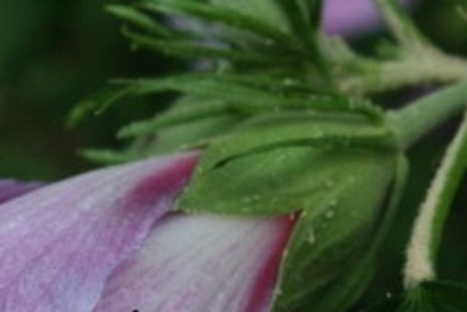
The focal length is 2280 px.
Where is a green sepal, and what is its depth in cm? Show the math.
Position in the image: (314, 192)
Endpoints: (254, 119), (367, 283)
Apparent span = sqrt((367 - 254)^2 + (283 - 119)^2) = 199 px
Actual span: about 1.4 cm
Depth = focal length * actual span / apparent span = 2280 * 1.4 / 199 = 16.0 cm
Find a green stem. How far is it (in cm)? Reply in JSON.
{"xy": [454, 173], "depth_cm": 15.4}
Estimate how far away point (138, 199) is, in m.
0.153
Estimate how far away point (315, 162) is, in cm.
15.5
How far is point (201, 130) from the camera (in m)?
0.161
